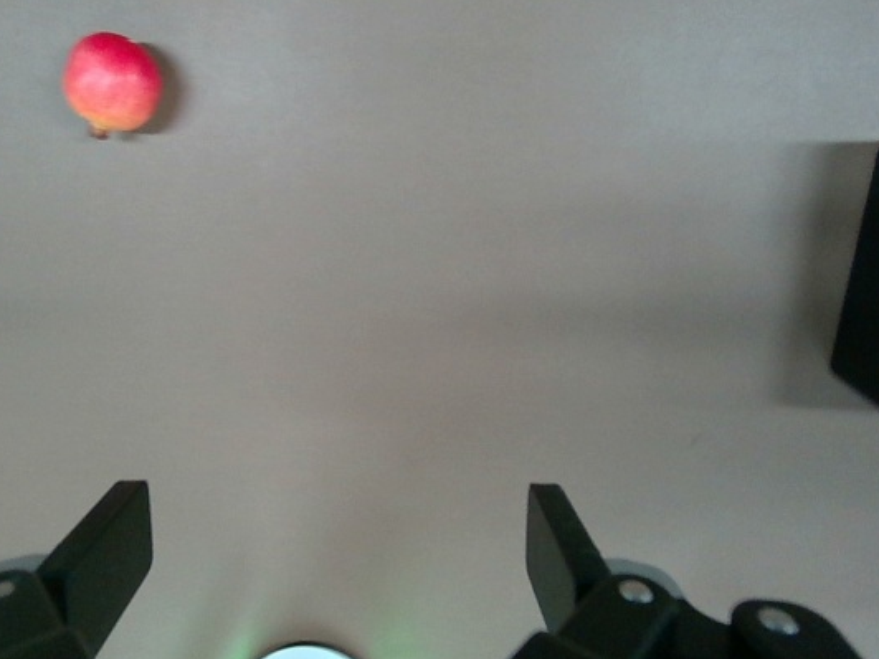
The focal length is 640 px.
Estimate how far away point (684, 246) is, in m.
0.591
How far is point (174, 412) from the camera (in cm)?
65.0
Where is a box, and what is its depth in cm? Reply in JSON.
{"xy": [878, 286], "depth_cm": 55.1}
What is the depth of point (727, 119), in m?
0.564
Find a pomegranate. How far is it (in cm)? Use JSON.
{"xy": [111, 85], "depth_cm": 51.3}
